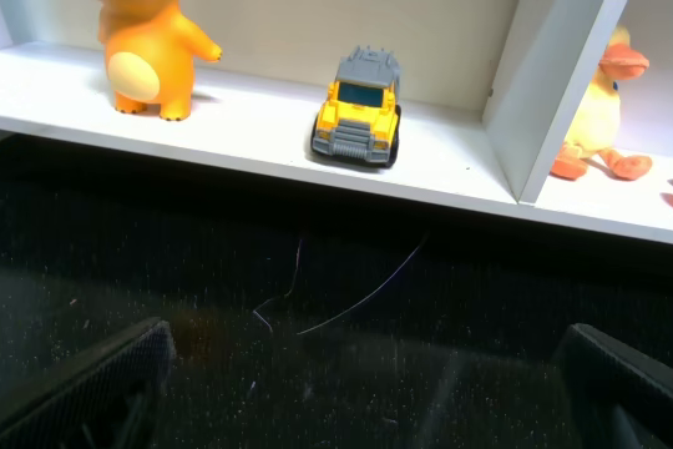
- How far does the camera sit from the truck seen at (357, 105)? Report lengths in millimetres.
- It's about 286 millimetres away.
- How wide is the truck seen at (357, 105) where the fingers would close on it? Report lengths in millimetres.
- Roughly 54 millimetres.
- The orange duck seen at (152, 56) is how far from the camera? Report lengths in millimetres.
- About 296 millimetres from the camera.
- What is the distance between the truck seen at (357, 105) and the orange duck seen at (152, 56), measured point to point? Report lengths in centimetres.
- Roughly 16 centimetres in a straight line.
